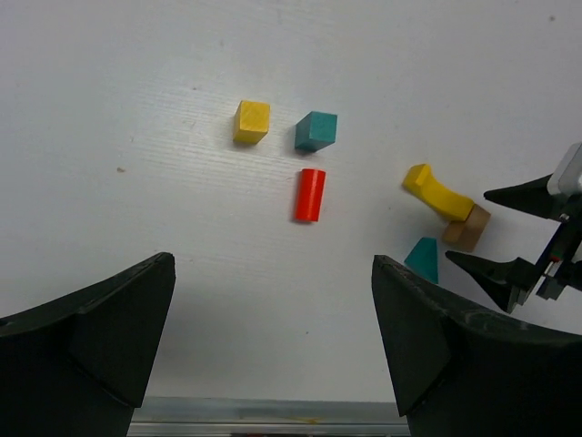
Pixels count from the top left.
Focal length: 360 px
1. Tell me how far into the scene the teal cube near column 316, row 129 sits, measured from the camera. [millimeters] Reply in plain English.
Looking through the camera, the teal cube near column 316, row 129 is about 314 millimeters away.
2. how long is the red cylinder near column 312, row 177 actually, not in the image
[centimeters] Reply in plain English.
At full length, the red cylinder near column 312, row 177 measures close to 5 centimeters.
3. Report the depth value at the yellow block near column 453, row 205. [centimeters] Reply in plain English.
Seen from the camera, the yellow block near column 453, row 205 lies at a depth of 39 centimeters.
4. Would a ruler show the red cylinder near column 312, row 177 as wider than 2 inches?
nope
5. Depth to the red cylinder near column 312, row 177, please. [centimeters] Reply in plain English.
The camera is separated from the red cylinder near column 312, row 177 by 34 centimeters.
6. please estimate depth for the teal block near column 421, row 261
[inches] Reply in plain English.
The range from the camera to the teal block near column 421, row 261 is 15 inches.
